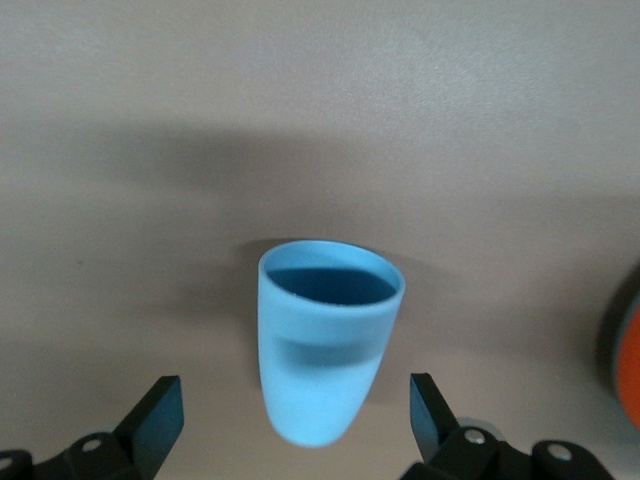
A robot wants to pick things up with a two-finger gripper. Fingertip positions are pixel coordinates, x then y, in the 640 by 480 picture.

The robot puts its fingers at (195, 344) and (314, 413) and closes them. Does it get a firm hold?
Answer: No

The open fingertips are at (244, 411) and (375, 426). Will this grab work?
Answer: No

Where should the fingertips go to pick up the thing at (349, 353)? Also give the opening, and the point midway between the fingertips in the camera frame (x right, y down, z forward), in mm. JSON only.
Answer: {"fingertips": [[243, 342], [393, 361]], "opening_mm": 90, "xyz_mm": [-2, 66, 231]}

